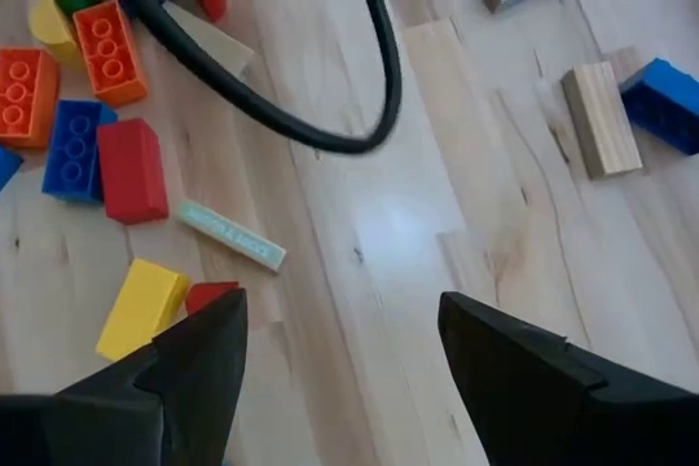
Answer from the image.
* **jaw tips to the blue block at (671, 105) forward along the gripper's pointing direction (cm):** 17.3
* **the tan block at (599, 117) camera distance (cm):** 27.0
* **in-plane offset from the gripper axis to the blue block at (671, 105) (cm; use signs: + is right and up):** [+21.3, +4.1]
